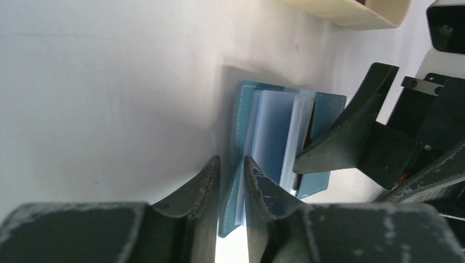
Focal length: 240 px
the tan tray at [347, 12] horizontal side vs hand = Right
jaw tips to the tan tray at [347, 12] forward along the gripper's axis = 106mm
